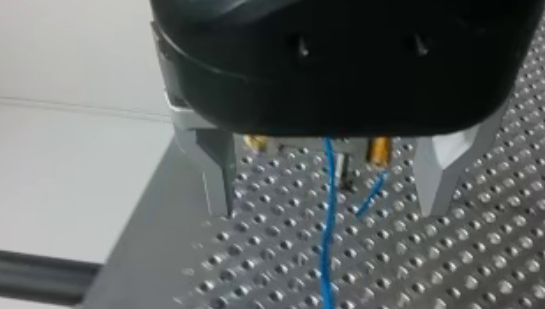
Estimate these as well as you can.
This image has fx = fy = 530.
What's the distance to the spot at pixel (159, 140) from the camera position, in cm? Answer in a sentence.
The camera is separated from the spot at pixel (159, 140) by 159.5 centimeters.
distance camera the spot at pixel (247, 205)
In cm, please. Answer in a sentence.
In camera coordinates, the spot at pixel (247, 205) has a depth of 36.4 centimeters.
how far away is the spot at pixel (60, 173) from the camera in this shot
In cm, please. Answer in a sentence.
The distance from the camera to the spot at pixel (60, 173) is 145.7 centimeters.
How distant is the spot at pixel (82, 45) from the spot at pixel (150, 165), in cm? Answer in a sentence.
A straight line from the spot at pixel (150, 165) to the spot at pixel (82, 45) would be 38.8 centimeters long.
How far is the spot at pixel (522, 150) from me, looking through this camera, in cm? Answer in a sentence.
From the viewpoint of this photo, the spot at pixel (522, 150) is 42.5 centimeters away.
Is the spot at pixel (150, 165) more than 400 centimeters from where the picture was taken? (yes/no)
No.
